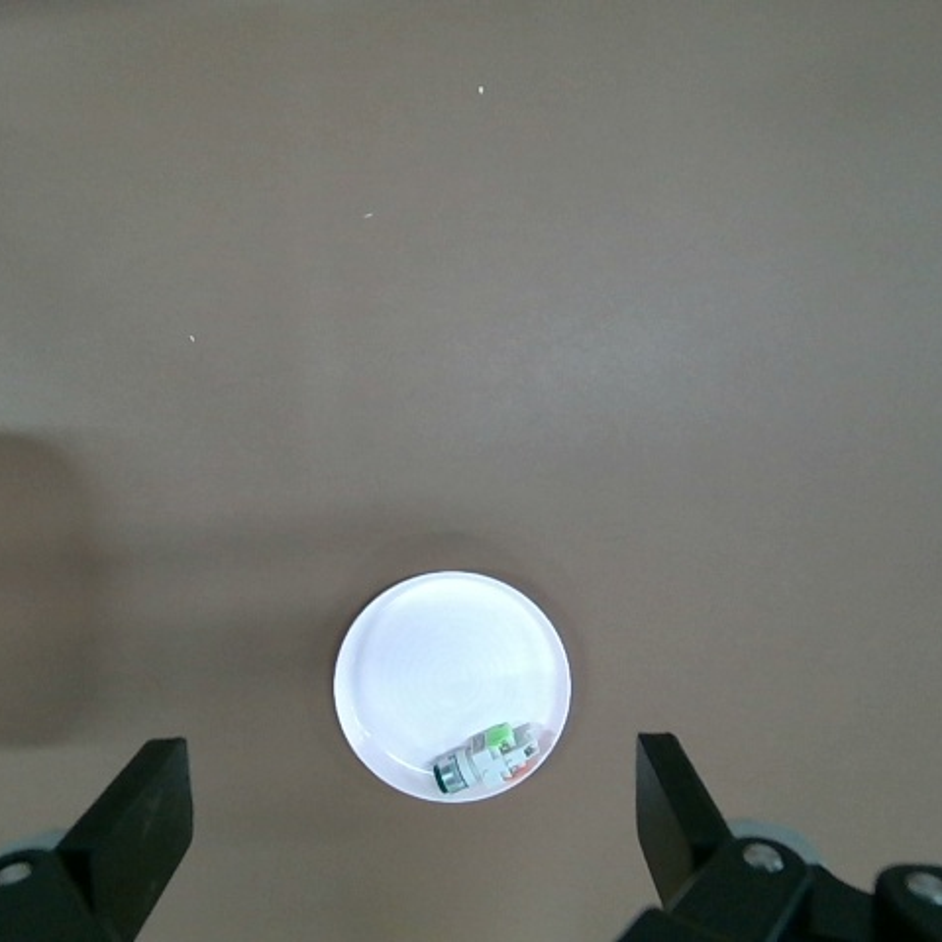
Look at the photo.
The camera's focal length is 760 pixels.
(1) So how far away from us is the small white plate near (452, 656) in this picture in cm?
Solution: 60.4 cm
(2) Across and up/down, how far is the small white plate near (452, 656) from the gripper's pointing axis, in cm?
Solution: right by 0.6 cm / down by 13.5 cm
